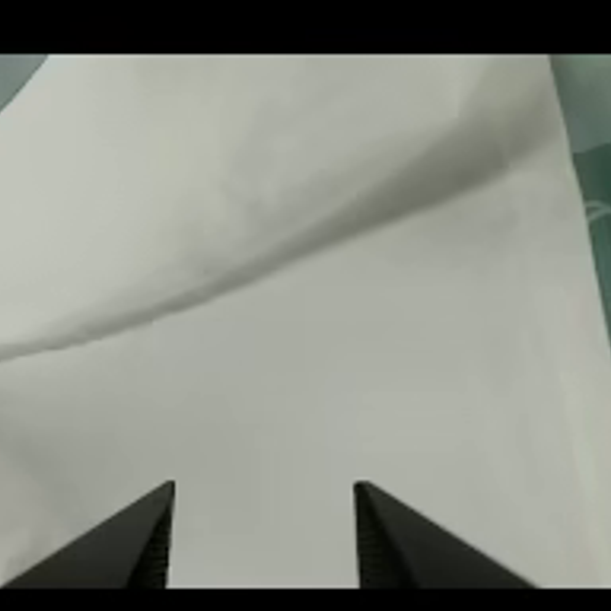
Depth reading at pixel x=87, y=195? A rough figure will do.
About 39 centimetres
Please report the distance between the lens and pixel x=249, y=272. A rough figure will do.
About 32 centimetres
How far from the camera would you say pixel x=100, y=268 is? A rough figure will do.
About 39 centimetres
hey which is further back, pixel x=259, y=297 or pixel x=475, y=154
Pixel x=259, y=297
Estimate the camera's range to pixel x=329, y=418. A rough figure will do.
About 31 centimetres
